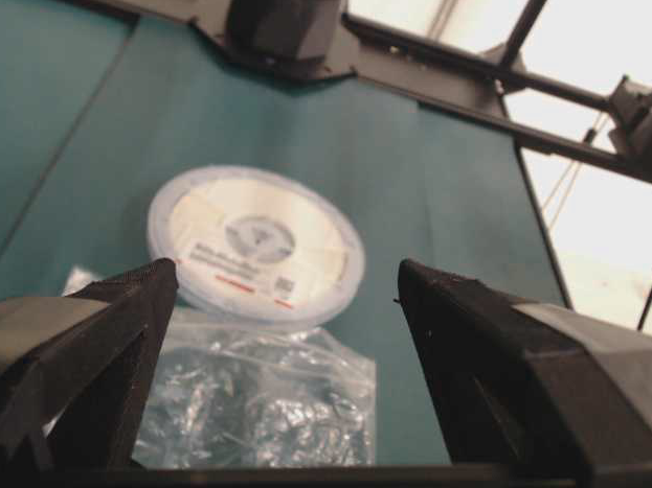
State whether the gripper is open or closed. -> It is open.
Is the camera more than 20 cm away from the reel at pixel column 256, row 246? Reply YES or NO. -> YES
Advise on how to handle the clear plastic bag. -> Pinch a loose fold or edge of the bag gently, since it is thin and flexible.
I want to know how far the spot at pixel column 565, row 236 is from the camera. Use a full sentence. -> The spot at pixel column 565, row 236 sits 107.7 cm from the camera.
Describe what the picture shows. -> Between two dark gripper fingers, a round white reel with labels and a clear plastic bag lie on a blue-green surface, with a dark metal frame behind them.
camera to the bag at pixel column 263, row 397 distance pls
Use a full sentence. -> From the lens, the bag at pixel column 263, row 397 is about 37.7 cm away.
